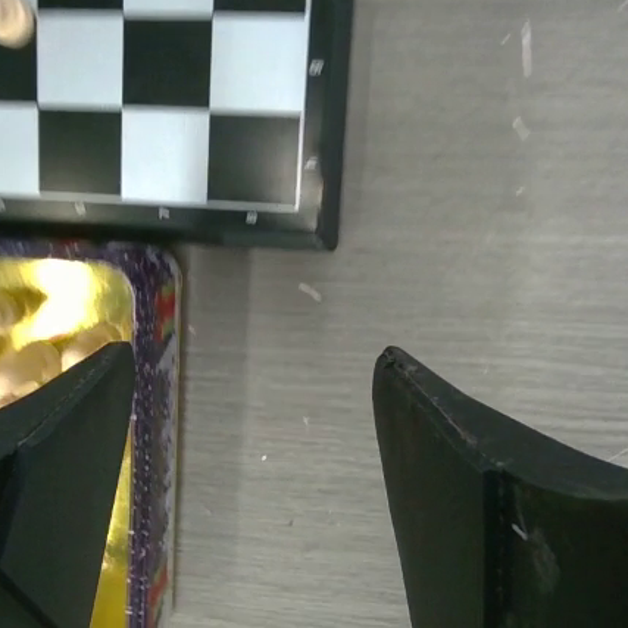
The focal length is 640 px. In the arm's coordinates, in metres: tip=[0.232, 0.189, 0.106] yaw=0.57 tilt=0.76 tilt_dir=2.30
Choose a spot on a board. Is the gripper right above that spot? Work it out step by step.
Board: pixel (150, 124)
Going straight down, the gripper lands at: (290, 299)
Gap right in the image ≈ -0.048 m
Gap up in the image ≈ 0.064 m
Image right, in the arm's axes = (cos(yaw), sin(yaw)) = (cos(0.57), sin(0.57)) = (0.842, 0.540)
Image up, in the arm's axes = (-sin(yaw), cos(yaw)) = (-0.540, 0.842)
Move = gap right × image right + gap up × image up = -0.048 × (0.842, 0.540) + 0.064 × (-0.540, 0.842) = (-0.075, 0.028) m
Target = tip + move = (0.232, 0.189) + (-0.075, 0.028) = (0.157, 0.217) m
Length of the move = √((-0.075)² + 0.028²) = 0.080 m
Lined up (within 0.02 m)? 0.080 ≥ 0.02, so no
